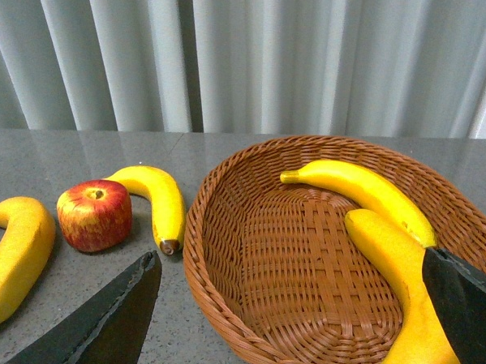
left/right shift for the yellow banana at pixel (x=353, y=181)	10.6 centimetres to the right
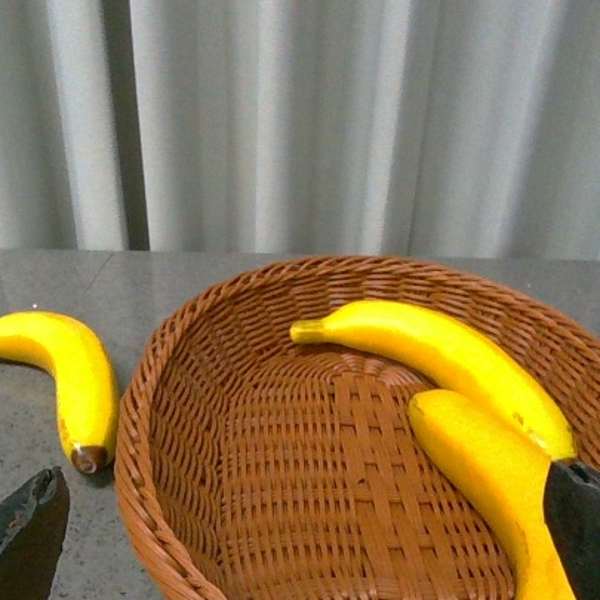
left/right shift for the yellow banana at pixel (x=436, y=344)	11.4 centimetres to the right
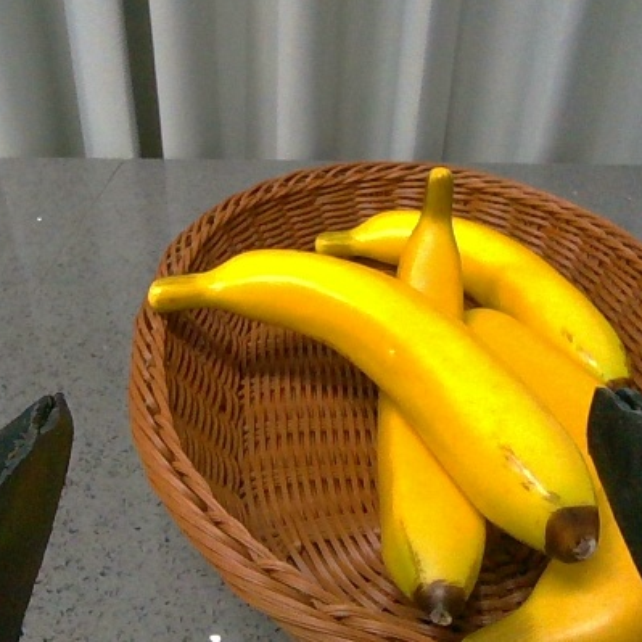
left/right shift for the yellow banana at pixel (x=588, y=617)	8.7 centimetres to the right
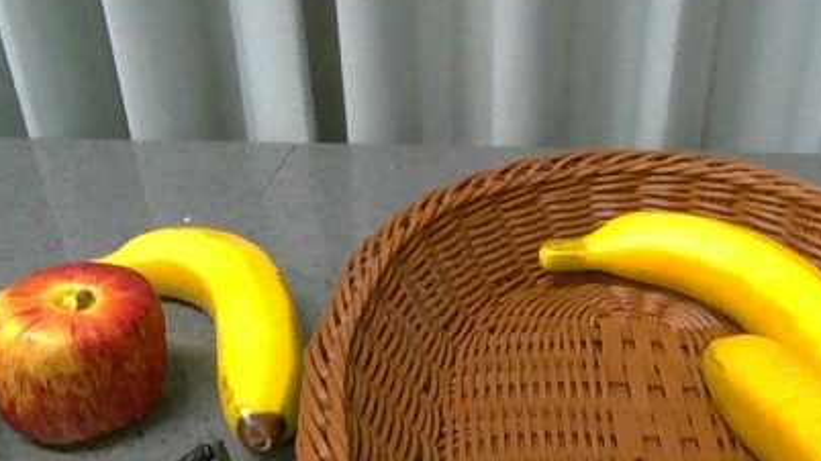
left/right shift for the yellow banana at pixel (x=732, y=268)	11.1 centimetres to the right
